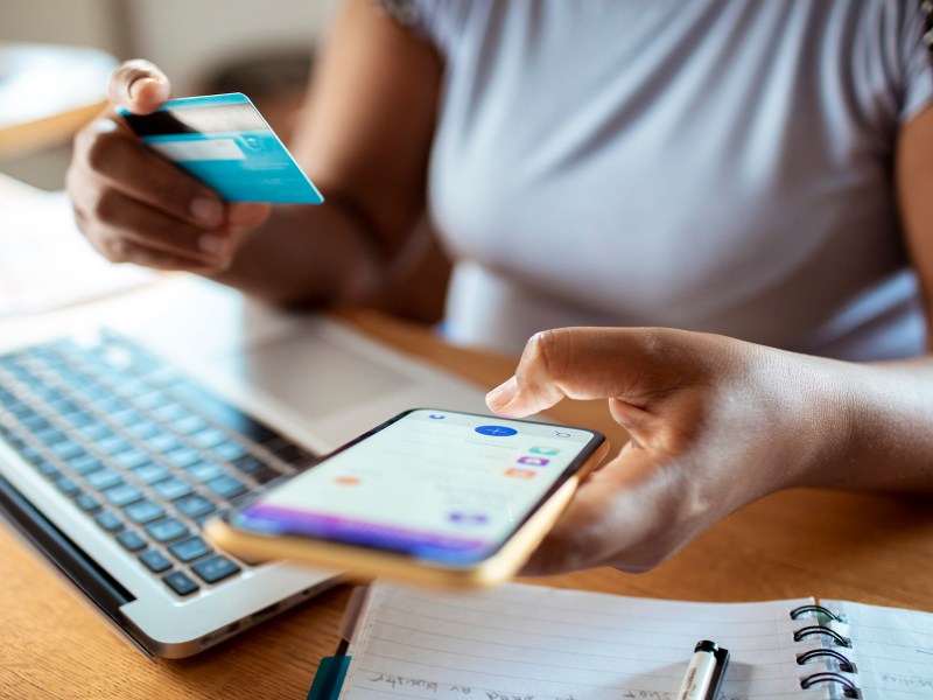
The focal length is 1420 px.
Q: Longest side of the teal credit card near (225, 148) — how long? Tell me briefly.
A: 8.9 centimetres, roughly.
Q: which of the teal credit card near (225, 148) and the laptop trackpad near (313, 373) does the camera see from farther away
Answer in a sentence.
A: That would be the laptop trackpad.
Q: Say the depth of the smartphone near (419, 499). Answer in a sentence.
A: The depth is 42.4 centimetres.
